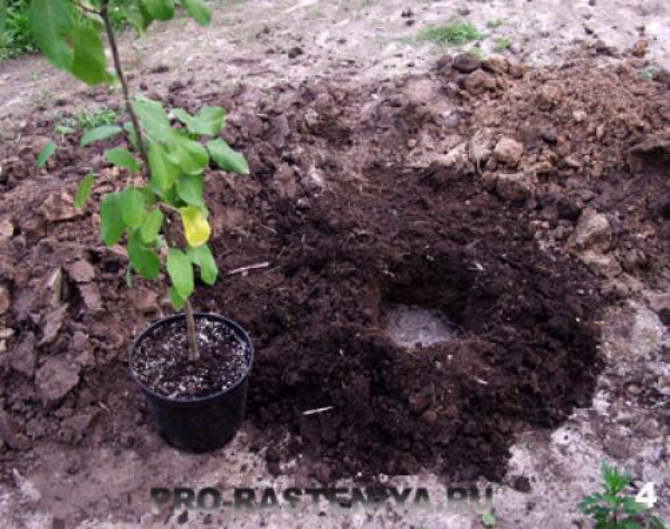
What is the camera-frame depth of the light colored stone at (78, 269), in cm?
311.3
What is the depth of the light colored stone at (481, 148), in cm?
418.8
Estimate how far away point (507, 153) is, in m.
4.05
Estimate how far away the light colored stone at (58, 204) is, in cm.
332.2
